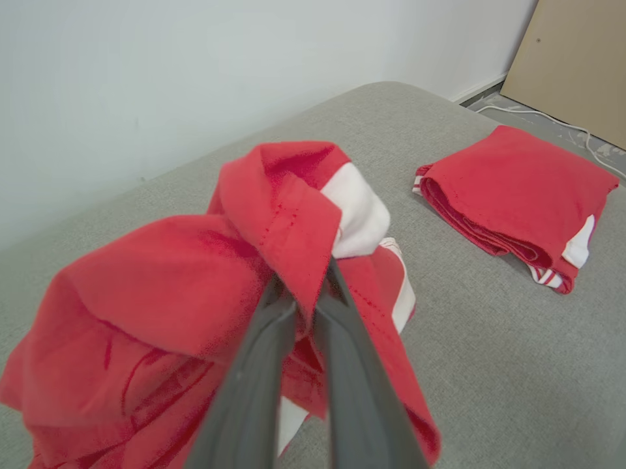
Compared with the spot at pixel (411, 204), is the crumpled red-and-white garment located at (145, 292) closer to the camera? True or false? true
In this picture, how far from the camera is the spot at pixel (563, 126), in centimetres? approximately 109.1 centimetres
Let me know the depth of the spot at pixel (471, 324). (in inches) approximately 10.2 inches
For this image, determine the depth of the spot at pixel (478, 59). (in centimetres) approximately 98.6 centimetres
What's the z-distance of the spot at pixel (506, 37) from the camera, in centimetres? approximately 103.3 centimetres
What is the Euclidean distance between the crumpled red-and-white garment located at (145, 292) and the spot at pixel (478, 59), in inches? approximately 47.0 inches
